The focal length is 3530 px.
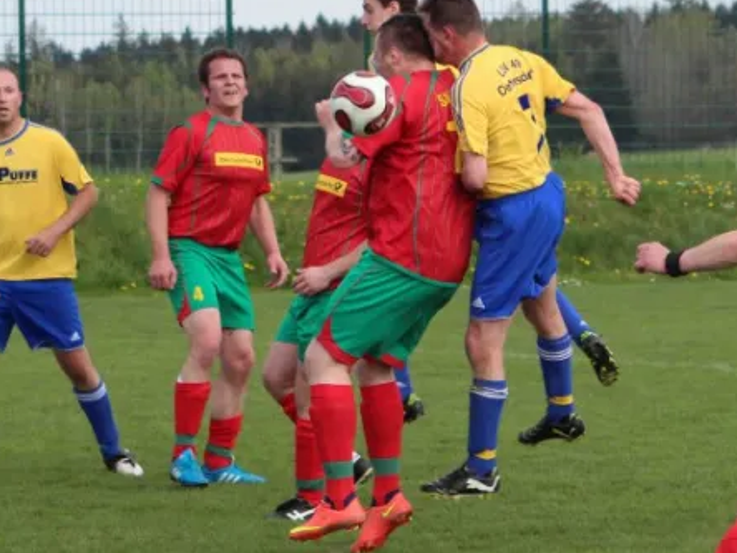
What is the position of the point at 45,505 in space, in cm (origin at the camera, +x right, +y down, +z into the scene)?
(-136, 97, 1493)

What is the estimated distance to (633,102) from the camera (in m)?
41.4

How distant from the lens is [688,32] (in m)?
41.0

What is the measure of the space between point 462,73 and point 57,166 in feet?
10.1

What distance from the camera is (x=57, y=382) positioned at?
22610mm

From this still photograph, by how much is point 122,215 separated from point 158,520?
21.6m

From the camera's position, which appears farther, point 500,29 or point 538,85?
point 500,29

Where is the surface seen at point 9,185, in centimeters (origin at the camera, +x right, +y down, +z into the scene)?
(-170, -43, 1668)

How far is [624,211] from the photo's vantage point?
37981mm

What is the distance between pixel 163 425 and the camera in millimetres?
19359

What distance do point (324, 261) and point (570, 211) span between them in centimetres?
2243

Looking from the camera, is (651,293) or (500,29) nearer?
(651,293)

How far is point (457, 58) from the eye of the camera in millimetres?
14649

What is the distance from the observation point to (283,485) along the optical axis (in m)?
15.9

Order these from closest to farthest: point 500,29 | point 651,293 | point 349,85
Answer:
point 349,85 → point 651,293 → point 500,29

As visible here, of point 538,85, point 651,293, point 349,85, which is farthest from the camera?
point 651,293

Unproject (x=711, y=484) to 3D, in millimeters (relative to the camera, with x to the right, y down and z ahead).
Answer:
(1485, 899, 15269)

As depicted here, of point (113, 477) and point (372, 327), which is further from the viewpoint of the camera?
point (113, 477)

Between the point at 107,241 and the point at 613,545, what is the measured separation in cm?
2254

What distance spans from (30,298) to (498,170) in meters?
2.82

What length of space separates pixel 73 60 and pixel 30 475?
2185 cm

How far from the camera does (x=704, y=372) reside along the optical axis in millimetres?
22284

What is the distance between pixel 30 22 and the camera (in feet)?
124
